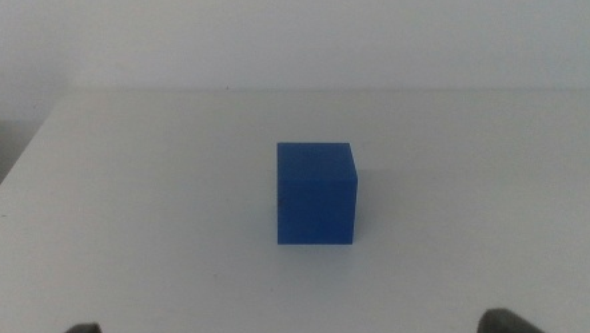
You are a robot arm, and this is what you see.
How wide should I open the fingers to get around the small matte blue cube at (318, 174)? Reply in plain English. A gripper closing on the small matte blue cube at (318, 174) needs an opening of about 4.8 cm.
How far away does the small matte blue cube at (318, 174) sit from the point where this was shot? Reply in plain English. From where the picture was taken, the small matte blue cube at (318, 174) is about 37.2 cm away.
